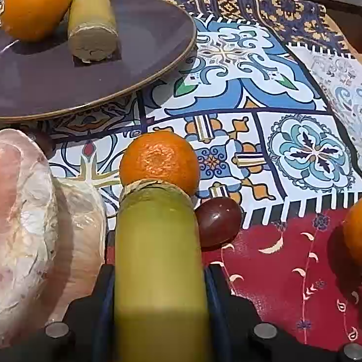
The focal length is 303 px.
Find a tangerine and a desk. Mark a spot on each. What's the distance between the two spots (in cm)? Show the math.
Tangerine: at (160, 161), depth ≈ 12.7 cm
Desk: at (310, 126), depth ≈ 17.7 cm
Difference in the image plane ≈ 10.2 cm
Depth difference = 17.7 − 12.7 = 5.0 cm
Total distance = √(difference in the image plane² + depth difference²) = √(10.2² + 5.0²) = 11.4 cm
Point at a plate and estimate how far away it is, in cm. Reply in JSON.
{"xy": [71, 63], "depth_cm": 20.3}
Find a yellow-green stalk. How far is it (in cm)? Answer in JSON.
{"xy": [162, 313], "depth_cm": 8.7}
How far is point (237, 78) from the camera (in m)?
0.19
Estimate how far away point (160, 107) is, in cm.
18.0
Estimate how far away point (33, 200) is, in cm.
10.3
